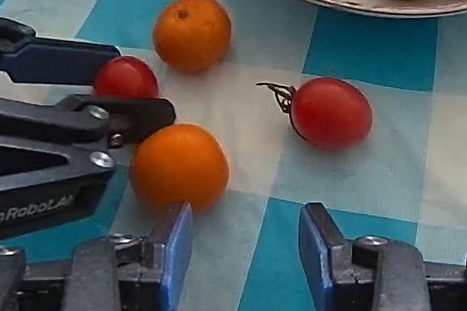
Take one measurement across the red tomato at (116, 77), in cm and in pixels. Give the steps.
Physical span ≈ 2.3 cm
Endpoints: (96, 77), (155, 77)
Span in pixels = 155 − 96 = 59 px
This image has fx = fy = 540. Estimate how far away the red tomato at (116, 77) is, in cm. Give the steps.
Depth = focal length × physical span ÷ span in pixels = 540 × 2.3 ÷ 59 = 21.1 cm
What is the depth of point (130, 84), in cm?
19.7
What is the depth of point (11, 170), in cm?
12.7
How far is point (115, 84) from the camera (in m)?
0.20
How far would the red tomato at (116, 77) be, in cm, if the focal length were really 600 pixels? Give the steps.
Depth = focal length × physical span ÷ span in pixels = 600 × 2.3 ÷ 59 = 23.4 cm
